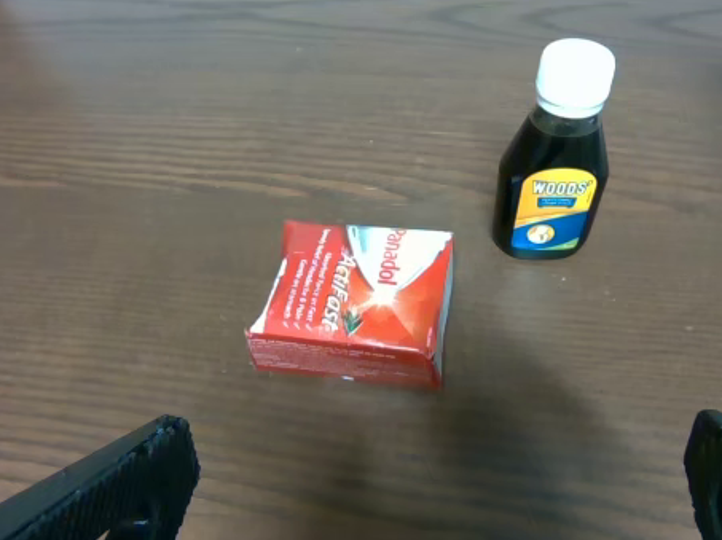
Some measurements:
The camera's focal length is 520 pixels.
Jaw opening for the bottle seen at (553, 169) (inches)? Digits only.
1.7
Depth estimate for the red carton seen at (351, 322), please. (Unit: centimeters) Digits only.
21.9
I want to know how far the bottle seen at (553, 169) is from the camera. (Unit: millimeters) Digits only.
235
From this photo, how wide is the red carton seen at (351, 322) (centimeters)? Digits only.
7.8
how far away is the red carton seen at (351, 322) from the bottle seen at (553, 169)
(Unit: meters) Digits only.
0.113
